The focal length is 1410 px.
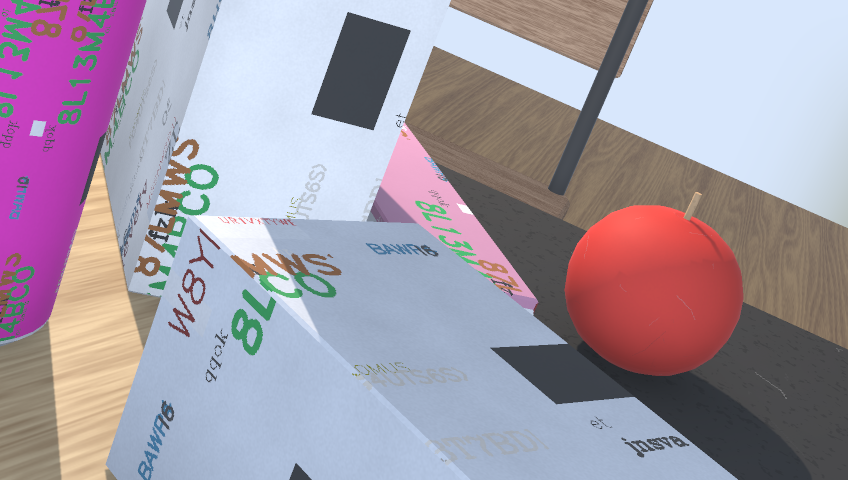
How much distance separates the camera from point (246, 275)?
0.981 feet

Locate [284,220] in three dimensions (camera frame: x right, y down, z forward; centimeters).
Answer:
(-3.3, -0.5, 33.1)

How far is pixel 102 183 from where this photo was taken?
0.493 meters

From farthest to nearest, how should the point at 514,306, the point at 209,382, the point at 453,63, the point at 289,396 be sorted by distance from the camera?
the point at 453,63 > the point at 514,306 > the point at 209,382 > the point at 289,396

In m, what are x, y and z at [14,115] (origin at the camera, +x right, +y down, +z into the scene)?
(-0.097, -0.029, 0.333)

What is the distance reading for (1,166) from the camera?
1.107ft

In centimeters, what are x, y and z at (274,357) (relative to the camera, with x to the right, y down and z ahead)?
(-3.1, 2.4, 29.2)

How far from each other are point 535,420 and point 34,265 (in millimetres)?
147

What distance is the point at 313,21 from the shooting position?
40.3 cm

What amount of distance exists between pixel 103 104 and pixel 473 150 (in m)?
3.631

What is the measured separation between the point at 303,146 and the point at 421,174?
4.26 inches

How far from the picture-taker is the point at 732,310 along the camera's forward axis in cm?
49.2

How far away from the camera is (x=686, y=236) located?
0.488m

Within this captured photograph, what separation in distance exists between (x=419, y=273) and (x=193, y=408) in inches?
2.42

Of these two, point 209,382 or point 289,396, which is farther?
point 209,382

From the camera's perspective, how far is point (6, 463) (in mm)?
325

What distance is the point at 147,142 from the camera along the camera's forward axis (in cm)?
44.4

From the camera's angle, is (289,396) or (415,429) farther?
(289,396)

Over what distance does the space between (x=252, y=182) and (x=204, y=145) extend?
19 millimetres

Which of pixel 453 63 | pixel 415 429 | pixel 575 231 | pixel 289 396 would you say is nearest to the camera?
pixel 415 429

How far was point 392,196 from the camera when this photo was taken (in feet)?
1.600

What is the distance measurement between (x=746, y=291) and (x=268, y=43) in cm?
342.4
